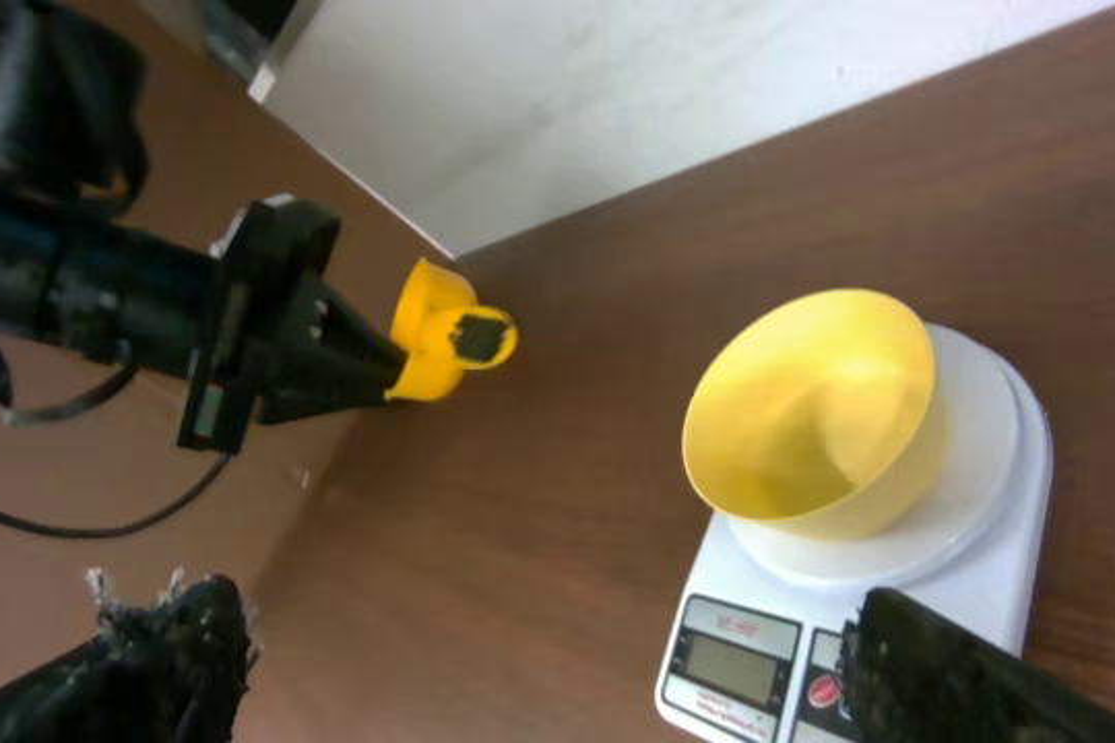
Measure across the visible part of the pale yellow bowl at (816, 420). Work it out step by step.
Physical span ≈ 11.7 cm
Edge pixels: (688, 413), (944, 413)
Span in the image = 944 − 688 = 256 px
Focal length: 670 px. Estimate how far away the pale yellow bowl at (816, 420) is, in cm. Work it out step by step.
Distance from the camera = focal length × physical span ÷ span in the image = 670 × 11.7 ÷ 256 = 30.6 cm
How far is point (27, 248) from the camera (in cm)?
24.9
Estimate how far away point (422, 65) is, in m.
0.738
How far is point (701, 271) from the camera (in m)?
0.566
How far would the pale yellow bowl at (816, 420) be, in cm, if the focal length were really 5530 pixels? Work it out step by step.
Distance from the camera = focal length × physical span ÷ span in the image = 5530 × 11.7 ÷ 256 = 252.7 cm
